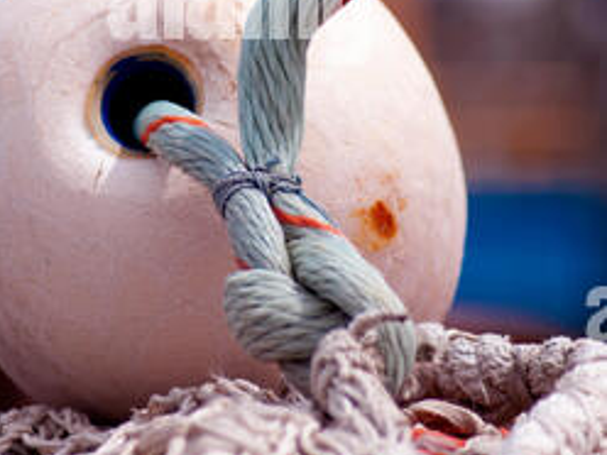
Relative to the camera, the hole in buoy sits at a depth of 581 mm.
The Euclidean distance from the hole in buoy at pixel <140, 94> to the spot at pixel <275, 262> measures 108 mm.
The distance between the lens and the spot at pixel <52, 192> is 548 mm.
